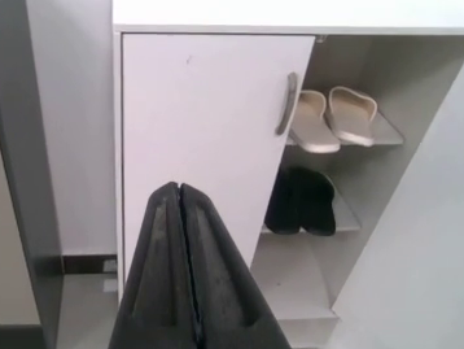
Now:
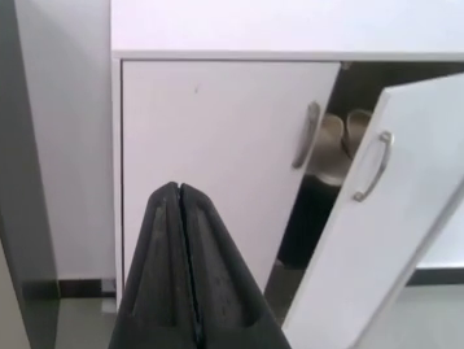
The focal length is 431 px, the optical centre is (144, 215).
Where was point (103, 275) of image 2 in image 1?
[104, 252]
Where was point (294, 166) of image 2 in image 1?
[277, 133]
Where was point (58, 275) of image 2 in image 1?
[63, 251]
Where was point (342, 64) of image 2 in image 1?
[317, 37]
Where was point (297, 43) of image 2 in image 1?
[277, 20]
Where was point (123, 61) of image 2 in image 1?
[124, 34]
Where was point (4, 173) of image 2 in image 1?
[16, 141]
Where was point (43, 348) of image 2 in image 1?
[49, 314]
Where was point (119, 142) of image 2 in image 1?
[120, 109]
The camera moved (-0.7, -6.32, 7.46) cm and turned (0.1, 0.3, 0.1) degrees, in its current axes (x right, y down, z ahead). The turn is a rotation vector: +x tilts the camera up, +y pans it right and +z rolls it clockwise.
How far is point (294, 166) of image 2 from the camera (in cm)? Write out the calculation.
Same point in image 1: (277, 133)
Lens distortion: small
Corrected for the turn = (277, 133) rotated by (-0.1, -0.3, -0.1) degrees = (274, 134)
Shift in y = 134 − 166 = -32 px
Pixels from centre = 134 − 215 = -81 px
Depth = (focal length × move down − pixels from centre × move ahead) / shift = (431 × (-6.32) − (-81) × 7.46) / (-32) = (-2723.92 − (-604.26)) / (-32) = -2119.66 / (-32) = 66.2 cm
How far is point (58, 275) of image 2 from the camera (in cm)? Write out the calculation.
Same point in image 1: (63, 251)
Lens distortion: small
Corrected for the turn = (63, 251) rotated by (-0.1, -0.3, -0.1) degrees = (61, 252)
Shift in y = 252 − 275 = -23 px
Pixels from centre = 252 − 215 = 37 px
Depth = (focal length × move down − pixels from centre × move ahead) / shift = (431 × (-6.32) − 37 × 7.46) / (-23) = (-2723.92 − 276.02) / (-23) = -2999.94 / (-23) = 130.4 cm
